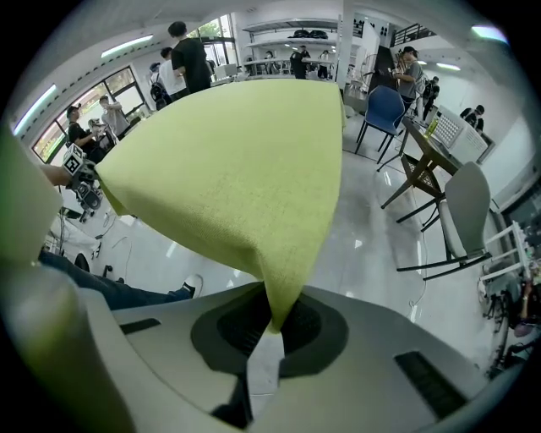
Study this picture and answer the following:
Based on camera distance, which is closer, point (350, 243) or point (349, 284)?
point (349, 284)

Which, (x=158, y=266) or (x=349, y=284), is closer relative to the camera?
(x=349, y=284)

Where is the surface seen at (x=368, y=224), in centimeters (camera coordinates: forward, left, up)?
(104.5, -91.1, -5.3)

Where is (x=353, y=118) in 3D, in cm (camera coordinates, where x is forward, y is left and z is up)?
(224.3, -189.6, 232.8)

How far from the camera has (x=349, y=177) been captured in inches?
52.24

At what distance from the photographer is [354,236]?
1.005 m

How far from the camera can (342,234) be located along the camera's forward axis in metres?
1.020

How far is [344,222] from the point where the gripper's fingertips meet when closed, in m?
1.168

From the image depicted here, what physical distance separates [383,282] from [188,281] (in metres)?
1.608

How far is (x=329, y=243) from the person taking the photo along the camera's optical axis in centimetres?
99.4

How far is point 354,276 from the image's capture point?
85.6 cm

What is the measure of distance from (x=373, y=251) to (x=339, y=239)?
1.097 feet

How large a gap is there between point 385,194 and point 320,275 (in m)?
1.218

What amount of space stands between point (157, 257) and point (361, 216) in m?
2.068

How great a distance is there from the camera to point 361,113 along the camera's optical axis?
2526 millimetres

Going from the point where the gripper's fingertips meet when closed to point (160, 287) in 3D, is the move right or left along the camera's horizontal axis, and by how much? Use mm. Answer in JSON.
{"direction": "left", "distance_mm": 1042}

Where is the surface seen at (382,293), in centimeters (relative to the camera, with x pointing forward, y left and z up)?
(75.8, -89.0, -60.6)

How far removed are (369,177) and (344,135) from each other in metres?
1.028

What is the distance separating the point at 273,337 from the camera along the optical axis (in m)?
0.717

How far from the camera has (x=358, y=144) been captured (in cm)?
144.1

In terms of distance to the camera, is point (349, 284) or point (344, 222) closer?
point (349, 284)

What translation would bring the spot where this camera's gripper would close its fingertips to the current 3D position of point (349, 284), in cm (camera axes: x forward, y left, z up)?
(72.5, -59.6, -44.7)

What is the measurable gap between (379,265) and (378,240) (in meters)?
0.232

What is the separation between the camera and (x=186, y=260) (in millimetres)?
1016
